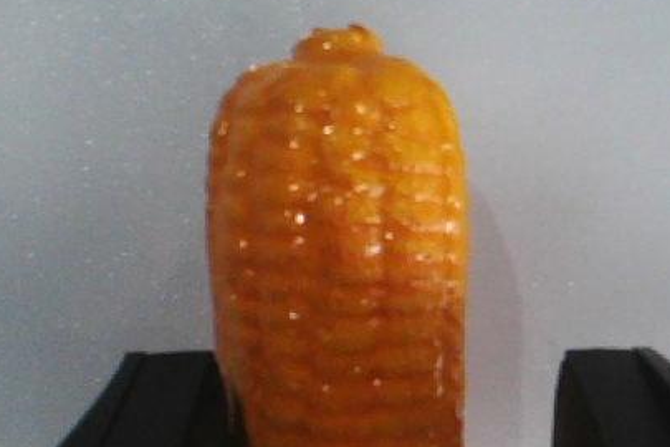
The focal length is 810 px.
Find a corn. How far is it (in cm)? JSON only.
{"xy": [336, 204], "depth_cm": 10.8}
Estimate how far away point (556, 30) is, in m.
0.165
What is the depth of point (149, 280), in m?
0.163
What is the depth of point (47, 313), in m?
0.163
